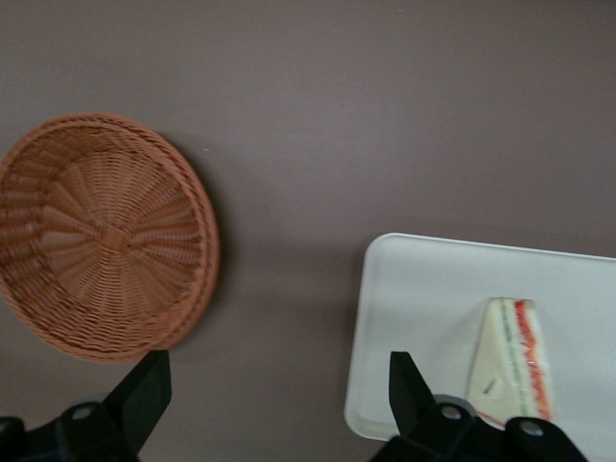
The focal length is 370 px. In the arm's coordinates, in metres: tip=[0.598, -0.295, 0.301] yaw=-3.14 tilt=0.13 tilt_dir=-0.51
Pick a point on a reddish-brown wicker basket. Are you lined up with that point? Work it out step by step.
Reddish-brown wicker basket: pixel (97, 237)
Spot straight below the gripper: (325, 253)
Gap right in the picture ≈ -0.289 m
Gap up in the picture ≈ 0.020 m
Picture right, in the arm's axes = (cos(yaw), sin(yaw)) = (cos(-3.14), sin(-3.14)) = (-1.000, -0.002)
Picture up, in the arm's axes = (-sin(yaw), cos(yaw)) = (0.002, -1.000)
Move = gap right × picture right + gap up × picture up = -0.289 × (-1.000, -0.002) + 0.020 × (0.002, -1.000) = (0.289, -0.019) m
New position = tip + move = (0.598, -0.295) + (0.289, -0.019) = (0.887, -0.314) m
Length of the move = √(0.289² + (-0.019)²) = 0.290 m
Lined up (within 0.02 m)? 0.290 ≥ 0.02, so no
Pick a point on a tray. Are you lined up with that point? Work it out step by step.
Tray: pixel (423, 298)
Spot straight below the gripper: (325, 253)
Gap right in the picture ≈ 0.118 m
Gap up in the picture ≈ -0.054 m
Picture right, in the arm's axes = (cos(yaw), sin(yaw)) = (cos(-3.14), sin(-3.14)) = (-1.000, -0.002)
Picture up, in the arm's axes = (-sin(yaw), cos(yaw)) = (0.002, -1.000)
Move = gap right × picture right + gap up × picture up = 0.118 × (-1.000, -0.002) + (-0.054) × (0.002, -1.000) = (-0.118, 0.054) m
New position = tip + move = (0.598, -0.295) + (-0.118, 0.054) = (0.480, -0.241) m
Length of the move = √((-0.118)² + 0.054²) = 0.130 m
Lined up (within 0.02 m)? 0.130 ≥ 0.02, so no
